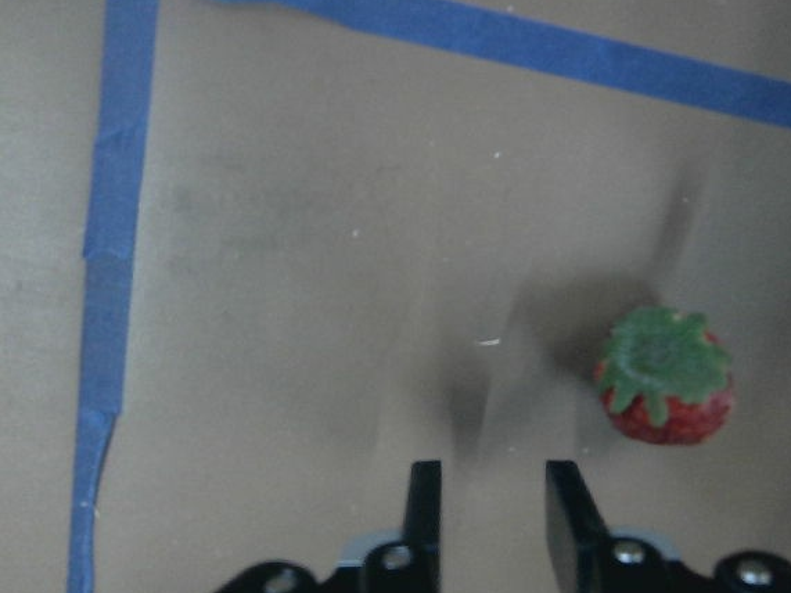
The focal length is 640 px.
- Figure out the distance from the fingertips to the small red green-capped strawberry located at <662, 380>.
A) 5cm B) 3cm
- A
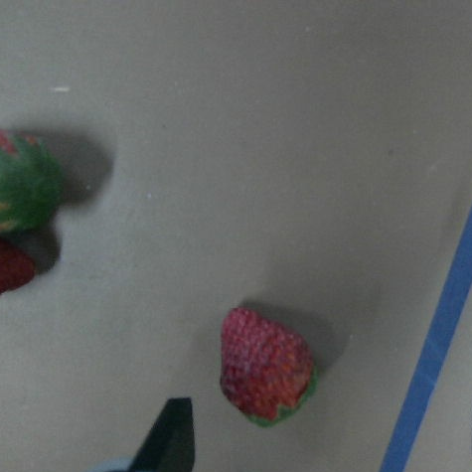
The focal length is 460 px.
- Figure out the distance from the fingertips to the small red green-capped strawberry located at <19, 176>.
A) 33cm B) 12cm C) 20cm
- B
